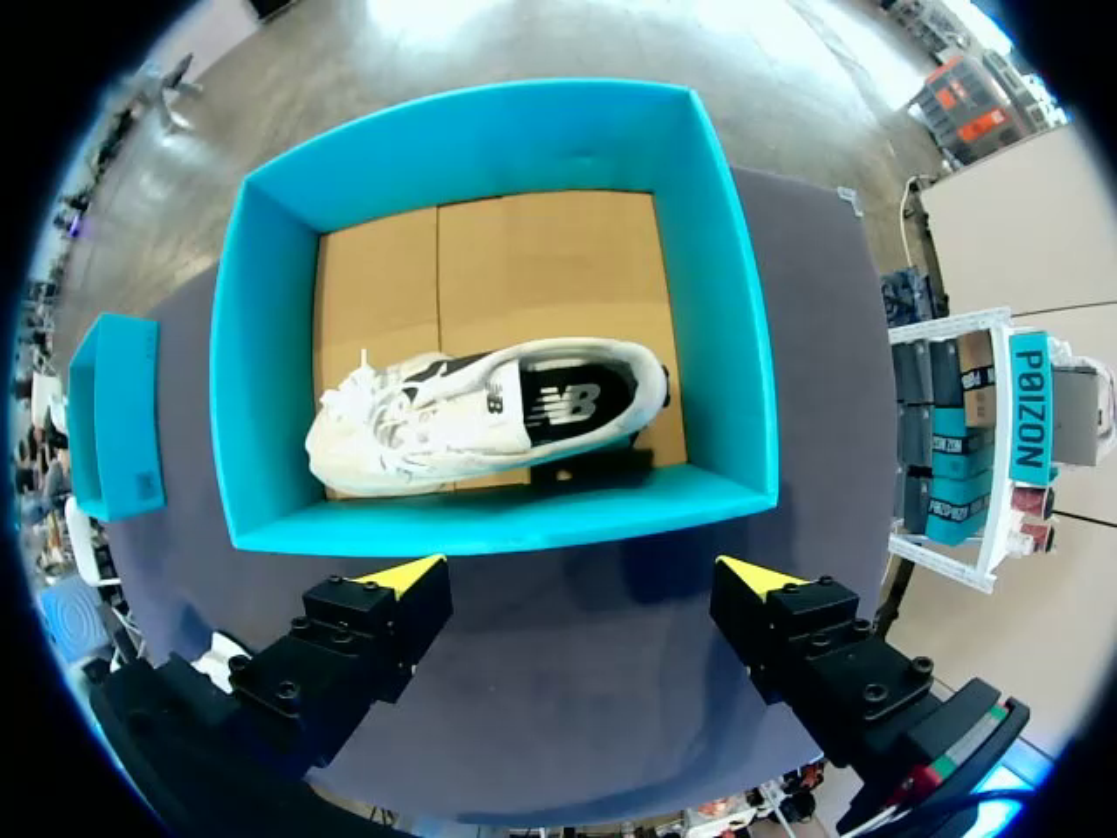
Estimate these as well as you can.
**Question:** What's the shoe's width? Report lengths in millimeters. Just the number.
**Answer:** 70

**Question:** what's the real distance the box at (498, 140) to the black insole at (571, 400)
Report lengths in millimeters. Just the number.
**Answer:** 221

